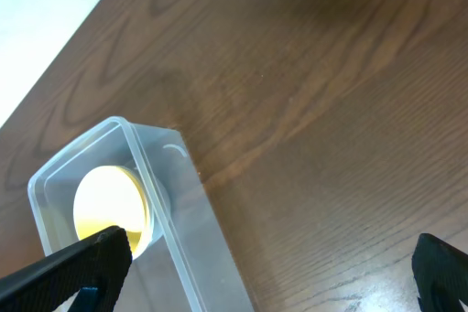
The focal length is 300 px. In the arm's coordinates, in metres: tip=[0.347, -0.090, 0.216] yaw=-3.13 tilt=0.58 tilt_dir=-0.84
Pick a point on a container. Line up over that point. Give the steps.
Container: pixel (183, 278)
Where the gripper would land: (356, 180)
Gap right in the picture ≈ -0.142 m
Gap up in the picture ≈ -0.089 m
Picture right, in the arm's axes = (cos(yaw), sin(yaw)) = (cos(-3.13), sin(-3.13)) = (-1.000, -0.012)
Picture up, in the arm's axes = (-sin(yaw), cos(yaw)) = (0.012, -1.000)
Move = gap right * picture right + gap up * picture up = -0.142 * (-1.000, -0.012) + (-0.089) * (0.012, -1.000) = (0.141, 0.091) m
Goal = tip + move = (0.347, -0.090) + (0.141, 0.091) = (0.488, 0.001) m
Distance to move = sqrt(0.141^2 + 0.091^2) = 0.168 m
Lined up already (within 0.02 m)? 0.168 >= 0.02, so no
